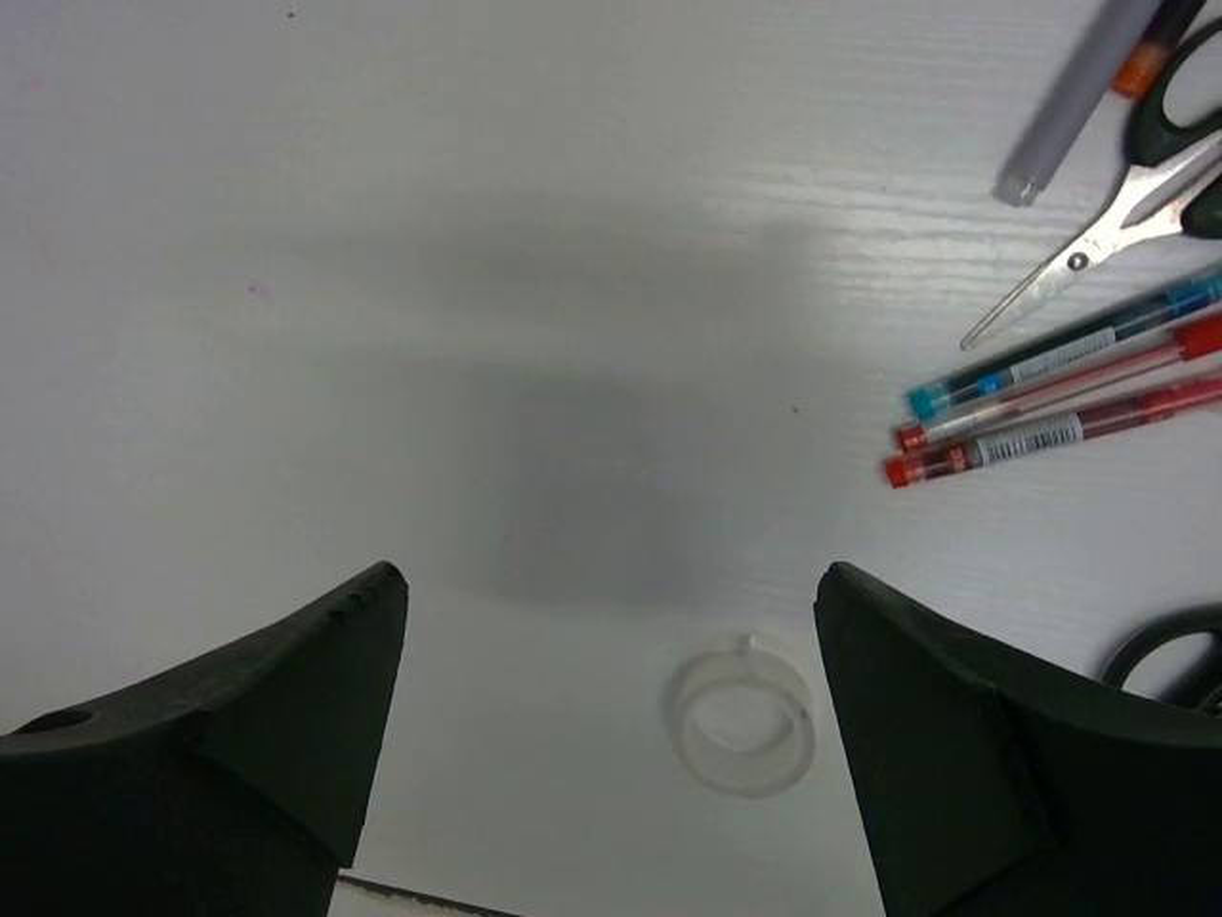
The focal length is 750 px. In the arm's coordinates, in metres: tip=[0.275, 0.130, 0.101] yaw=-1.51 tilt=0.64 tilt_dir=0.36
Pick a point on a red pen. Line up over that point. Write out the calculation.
Red pen: at (1127, 411)
Going straight down, the gripper lands at: (684, 457)
Error right in the picture ≈ 0.135 m
Error up in the picture ≈ 0.021 m
Picture right, in the arm's axes = (cos(yaw), sin(yaw)) = (cos(-1.51), sin(-1.51)) = (0.061, -0.998)
Picture up, in the arm's axes = (-sin(yaw), cos(yaw)) = (0.998, 0.061)
Move = error right · picture right + error up · picture up = 0.135 · (0.061, -0.998) + 0.021 · (0.998, 0.061) = (0.029, -0.133) m
Goal = tip + move = (0.275, 0.130) + (0.029, -0.133) = (0.304, -0.003) m
Length of the move = √(0.029² + (-0.133)²) = 0.136 m
Lined up before moving (within 0.02 m)? 0.136 ≥ 0.02, so no
